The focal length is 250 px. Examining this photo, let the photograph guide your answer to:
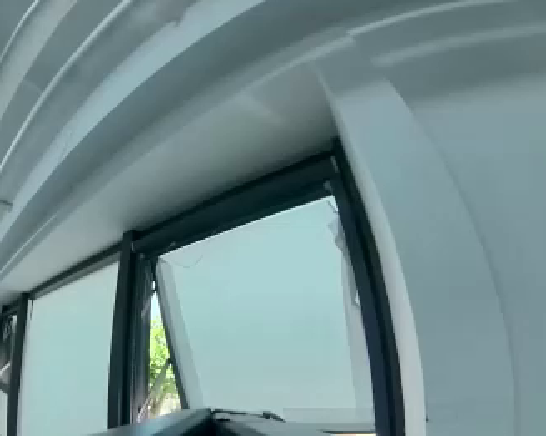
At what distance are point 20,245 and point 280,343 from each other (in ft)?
5.58

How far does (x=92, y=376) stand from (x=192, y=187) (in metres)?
1.17

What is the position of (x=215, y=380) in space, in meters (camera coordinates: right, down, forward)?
(-0.210, 0.649, 0.852)

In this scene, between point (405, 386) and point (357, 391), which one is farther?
point (357, 391)

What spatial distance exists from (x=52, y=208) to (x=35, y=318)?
1295mm

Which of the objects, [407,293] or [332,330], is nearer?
[407,293]

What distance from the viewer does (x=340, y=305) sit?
2.556 feet

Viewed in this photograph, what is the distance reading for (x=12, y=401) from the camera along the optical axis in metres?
1.04

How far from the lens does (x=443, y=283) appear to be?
27.6cm

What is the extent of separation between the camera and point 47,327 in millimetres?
1281

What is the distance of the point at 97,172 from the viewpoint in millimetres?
850

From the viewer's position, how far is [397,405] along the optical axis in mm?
413

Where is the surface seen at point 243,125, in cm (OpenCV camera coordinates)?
(-7.4, -26.1, 71.3)

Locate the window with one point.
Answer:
(260, 327)

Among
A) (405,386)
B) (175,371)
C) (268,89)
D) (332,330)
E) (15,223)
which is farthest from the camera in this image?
(15,223)

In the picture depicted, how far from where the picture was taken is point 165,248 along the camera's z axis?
3.066ft

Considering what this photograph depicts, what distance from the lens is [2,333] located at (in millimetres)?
1567

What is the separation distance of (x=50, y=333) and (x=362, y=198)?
208.8cm
